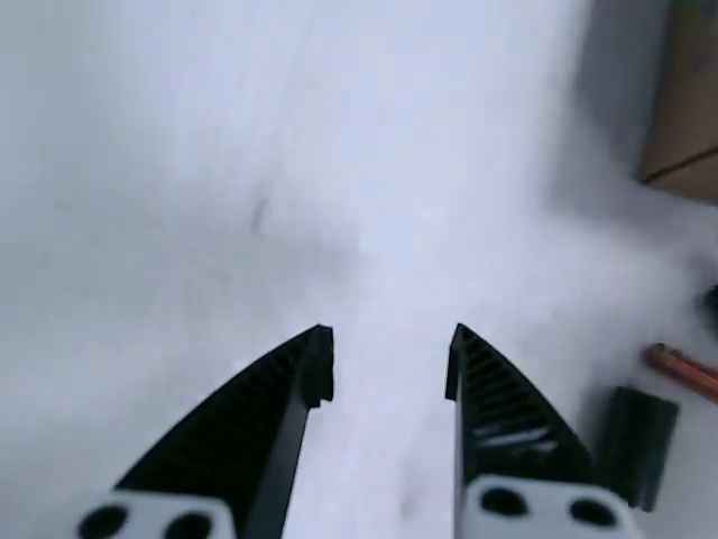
Estimate the distance that separates the spot at pixel column 40, row 363 and the spot at pixel column 71, row 229. Use inches.
approximately 1.7 inches
How far from the spot at pixel column 497, row 334 is the spot at pixel column 313, row 81 in inches?
approximately 4.1 inches
what is distance between the spot at pixel column 623, row 303 and the spot at pixel column 407, row 348
Use inches.
approximately 2.9 inches
how far away is the spot at pixel column 353, row 219 from the camera in this shot
Use inches.
approximately 6.6 inches
Work out how far the spot at pixel column 497, row 334 is from the camera's viewpoint. Use inches.
approximately 6.5 inches
